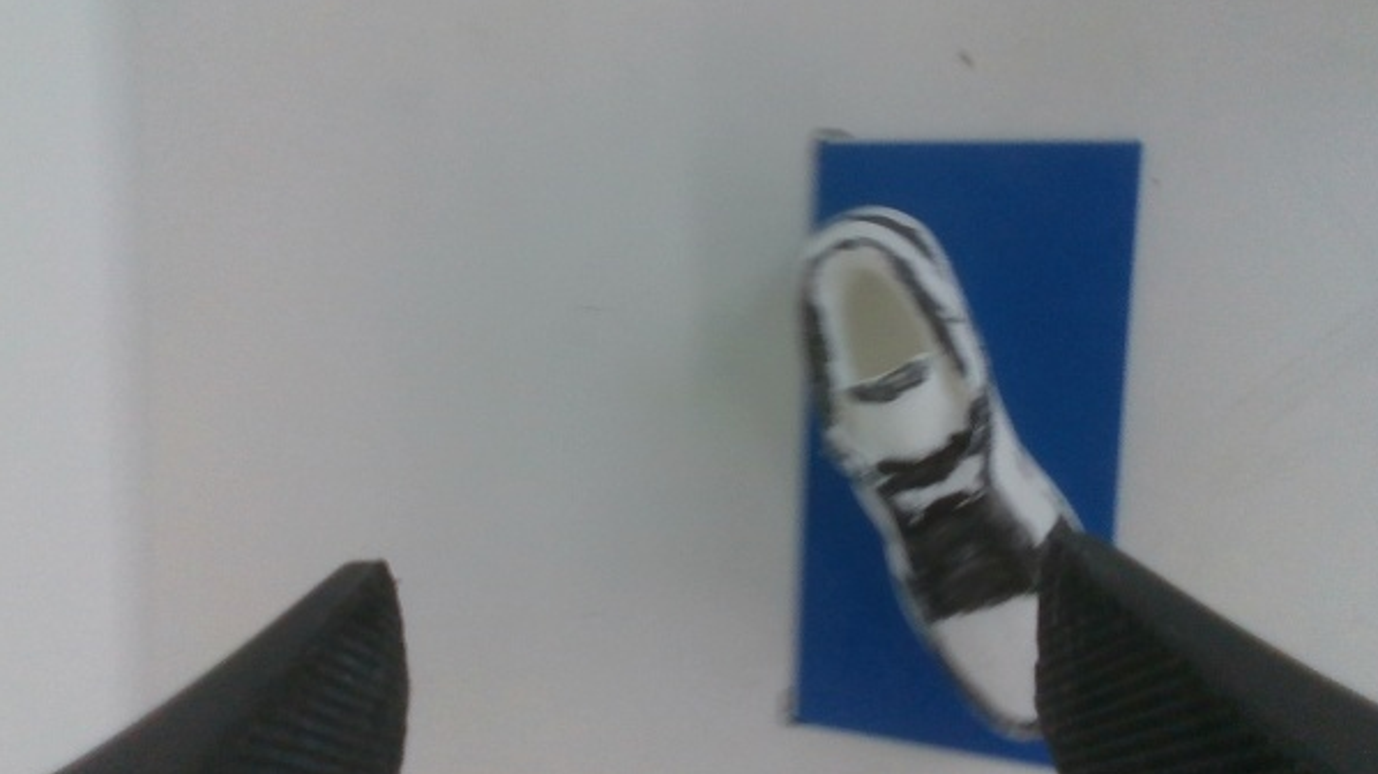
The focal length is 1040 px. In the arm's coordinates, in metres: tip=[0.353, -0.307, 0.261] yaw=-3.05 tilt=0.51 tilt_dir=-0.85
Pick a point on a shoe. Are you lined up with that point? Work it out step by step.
Shoe: pixel (925, 445)
Spot straight below the gripper: (917, 494)
Offset right in the image ≈ 0.002 m
Offset up in the image ≈ 0.013 m
Image right, in the arm's axes = (cos(yaw), sin(yaw)) = (cos(-3.05), sin(-3.05)) = (-0.996, -0.091)
Image up, in the arm's axes = (-sin(yaw), cos(yaw)) = (0.091, -0.996)
Move = offset right * image right + offset up * image up = 0.002 * (-0.996, -0.091) + 0.013 * (0.091, -0.996) = (-0.001, -0.013) m
Goal = tip + move = (0.353, -0.307) + (-0.001, -0.013) = (0.352, -0.320) m
Distance to move = sqrt((-0.001)^2 + (-0.013)^2) = 0.013 m
Lined up (within 0.02 m)? 0.013 < 0.02, so yes
